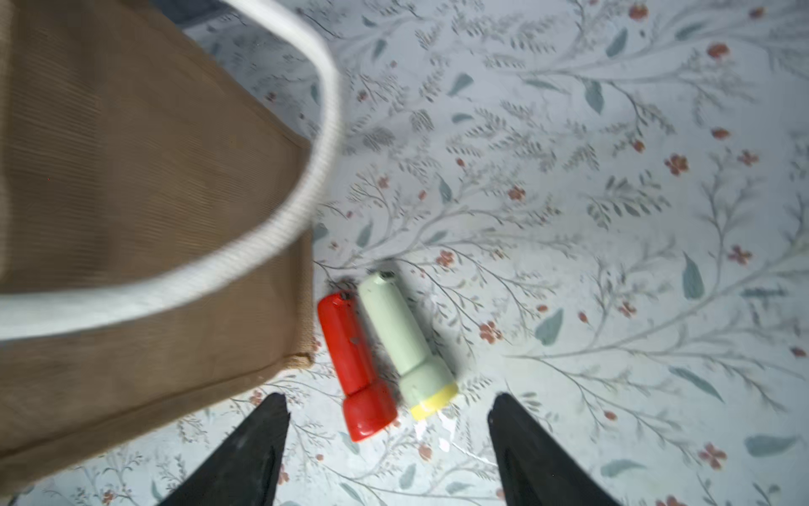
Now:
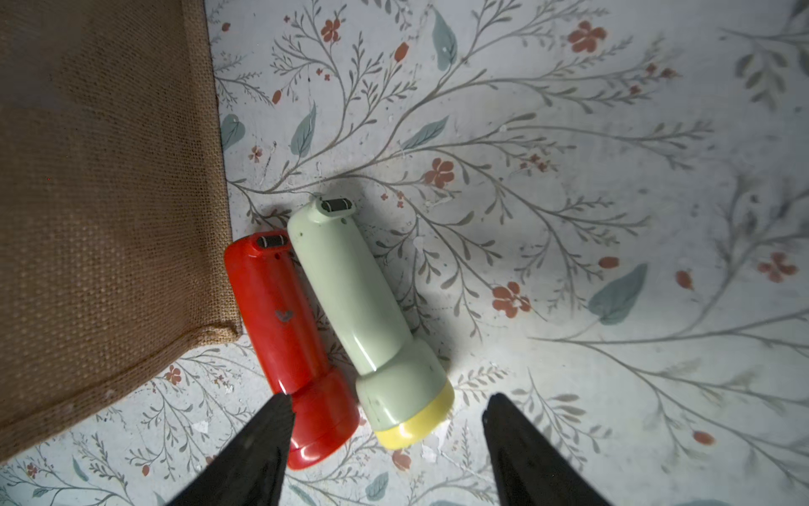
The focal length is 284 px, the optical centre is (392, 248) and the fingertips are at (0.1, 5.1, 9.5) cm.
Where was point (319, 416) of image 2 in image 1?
[371, 405]
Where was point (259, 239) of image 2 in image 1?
[340, 294]
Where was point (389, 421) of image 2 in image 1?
[420, 398]
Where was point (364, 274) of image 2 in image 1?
[405, 315]
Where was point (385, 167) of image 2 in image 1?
[413, 254]
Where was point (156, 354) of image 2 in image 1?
[261, 369]
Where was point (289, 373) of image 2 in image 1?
[355, 378]
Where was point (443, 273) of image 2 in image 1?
[449, 317]
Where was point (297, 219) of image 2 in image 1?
[366, 282]
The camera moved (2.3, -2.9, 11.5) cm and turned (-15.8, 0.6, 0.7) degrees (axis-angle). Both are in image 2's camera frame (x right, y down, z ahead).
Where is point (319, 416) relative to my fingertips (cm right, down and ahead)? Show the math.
In image 1: (371, 405)
Lens distortion: small
With the camera's turn undone = (371, 405) rotated by (15.8, -0.6, -0.7) degrees = (372, 315)
Parallax in y = 315 - 416 = -101 px
Pixels from centre = 315 - 248 = 67 px
Depth = (focal length * move down - pixels from centre * move ahead) / parallax = (284 * (-2.9) - 67 * 11.5) / (-101) = (-823.6 - 770.5) / (-101) = -1594.1 / (-101) = 15.8 cm
Right of the camera: about -4.0 cm
Down from the camera: about 8.8 cm
From the fingertips = (right, down, depth) - fingertips = (-4.0, 8.8, 15.8) - (0.1, 5.1, 9.5) = (-4.1, 3.7, 6.3) cm
Would closing now pinch that exact spot? no
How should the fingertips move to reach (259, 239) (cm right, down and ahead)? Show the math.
In image 1: (340, 294)
Lens distortion: small
With the camera's turn undone = (340, 294) rotated by (15.8, -0.6, -0.7) degrees = (337, 216)
Parallax in x = 337 - 259 = 78 px
Pixels from centre = 337 - 392 = -55 px
Depth = (focal length * move right - pixels from centre * move ahead) / parallax = (284 * 2.3 - (-55) * 11.5) / 78 = (653.2 - (-632.5)) / 78 = 1285.7 / 78 = 16.5 cm
Right of the camera = (x - centre x) * depth / focal length = (259 - 392) * 16.5 / 284 = -7.7 cm
Down from the camera = (y - centre y) * depth / focal length = (239 - 248) * 16.5 / 284 = -0.5 cm
From the fingertips = (right, down, depth) - fingertips = (-7.7, -0.5, 16.5) - (0.1, 5.1, 9.5) = (-7.8, -5.6, 7.0) cm
Would closing now pinch that exact spot? no
